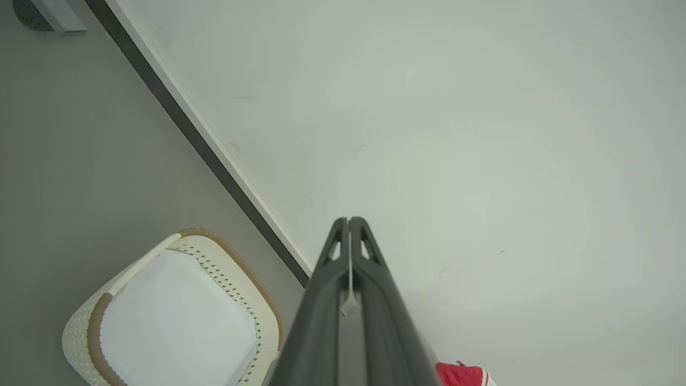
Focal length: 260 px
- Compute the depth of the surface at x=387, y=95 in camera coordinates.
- Its depth is about 52.7 cm.
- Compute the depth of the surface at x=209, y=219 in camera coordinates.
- Its depth is about 62.6 cm.
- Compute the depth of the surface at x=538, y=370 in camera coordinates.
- Its depth is about 94.3 cm.
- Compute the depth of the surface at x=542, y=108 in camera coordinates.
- Its depth is about 49.9 cm.
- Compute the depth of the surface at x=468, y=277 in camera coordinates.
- Its depth is about 75.2 cm.
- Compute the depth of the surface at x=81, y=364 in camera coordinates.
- Its depth is about 28.7 cm.
